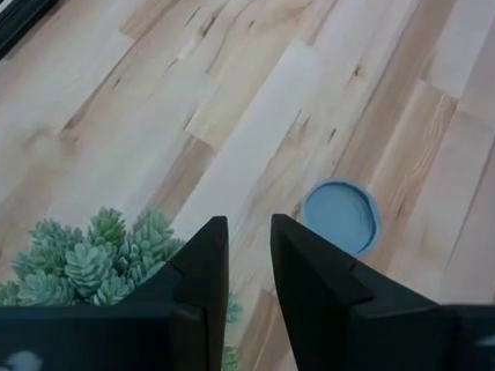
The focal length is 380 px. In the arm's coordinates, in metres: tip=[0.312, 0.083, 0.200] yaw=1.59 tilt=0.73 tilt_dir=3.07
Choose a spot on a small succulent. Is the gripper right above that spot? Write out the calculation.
Small succulent: pixel (89, 260)
Going straight down, the gripper lands at: (208, 286)
Error right in the image: about -0.063 m
Error up in the image: about 0.001 m
Image right, in the arm's axes = (cos(yaw), sin(yaw)) = (cos(1.59), sin(1.59)) = (-0.019, 1.000)
Image up, in the arm's axes = (-sin(yaw), cos(yaw)) = (-1.000, -0.019)
Move = error right * image right + error up * image up = -0.063 * (-0.019, 1.000) + 0.001 * (-1.000, -0.019) = (0.000, -0.063) m
Goal = tip + move = (0.312, 0.083) + (0.000, -0.063) = (0.312, 0.020) m
Distance to move = sqrt(0.000^2 + (-0.063)^2) = 0.063 m
Lined up (within 0.02 m)? 0.063 >= 0.02, so no
